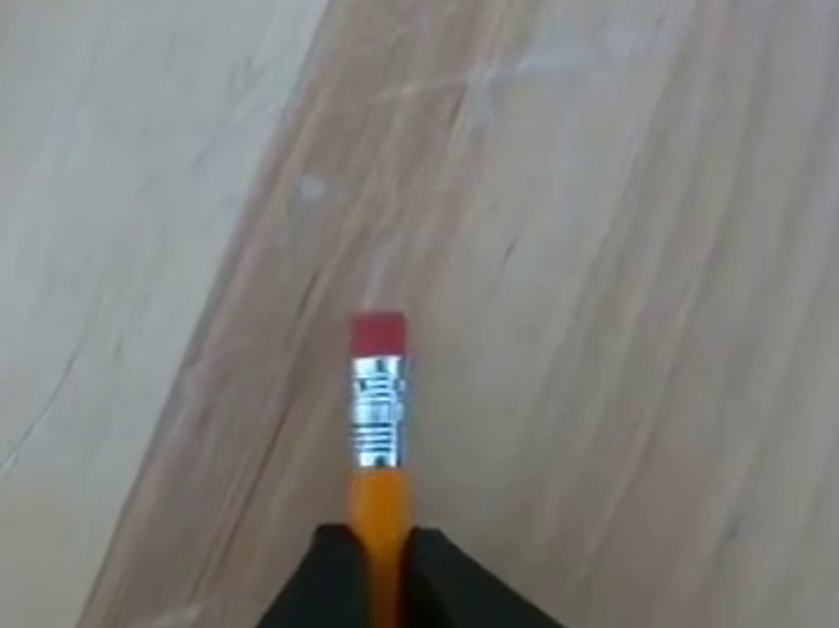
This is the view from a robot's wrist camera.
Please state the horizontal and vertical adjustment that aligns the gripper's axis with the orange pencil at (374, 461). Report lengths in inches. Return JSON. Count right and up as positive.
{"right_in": -0.1, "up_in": 0.8}
